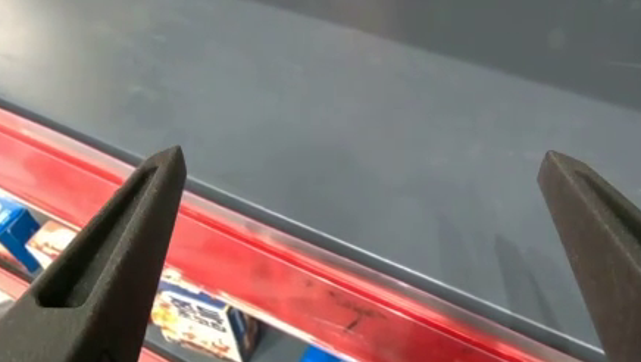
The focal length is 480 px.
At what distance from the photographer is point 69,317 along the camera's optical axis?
0.074 metres

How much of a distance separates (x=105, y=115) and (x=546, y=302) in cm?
21.8

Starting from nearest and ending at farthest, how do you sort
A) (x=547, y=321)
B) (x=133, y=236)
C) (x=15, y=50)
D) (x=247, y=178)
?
(x=133, y=236) < (x=547, y=321) < (x=247, y=178) < (x=15, y=50)

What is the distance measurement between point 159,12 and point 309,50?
3.91 inches

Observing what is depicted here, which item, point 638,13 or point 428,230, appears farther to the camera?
point 638,13

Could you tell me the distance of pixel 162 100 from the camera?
245mm

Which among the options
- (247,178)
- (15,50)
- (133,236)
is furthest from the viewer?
(15,50)

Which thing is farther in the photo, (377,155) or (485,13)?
(485,13)

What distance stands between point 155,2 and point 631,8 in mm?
307

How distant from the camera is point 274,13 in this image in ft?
0.963

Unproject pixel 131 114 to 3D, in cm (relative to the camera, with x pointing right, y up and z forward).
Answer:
(-9.5, 3.4, 24.0)

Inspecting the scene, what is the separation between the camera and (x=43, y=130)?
23.3 centimetres

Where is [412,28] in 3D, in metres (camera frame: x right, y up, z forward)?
(0.055, 0.092, 0.285)

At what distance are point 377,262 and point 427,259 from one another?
2.1cm

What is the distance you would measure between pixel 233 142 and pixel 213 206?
0.130 feet

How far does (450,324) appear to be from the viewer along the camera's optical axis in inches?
7.14

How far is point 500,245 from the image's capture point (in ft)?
0.650

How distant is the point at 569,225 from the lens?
0.108 m

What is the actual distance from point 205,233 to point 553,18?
24.7 centimetres

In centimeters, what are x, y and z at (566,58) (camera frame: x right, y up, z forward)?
(14.2, 7.1, 27.1)

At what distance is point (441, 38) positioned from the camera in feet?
0.917

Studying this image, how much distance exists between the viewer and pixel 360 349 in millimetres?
203

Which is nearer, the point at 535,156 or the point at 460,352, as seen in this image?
the point at 460,352
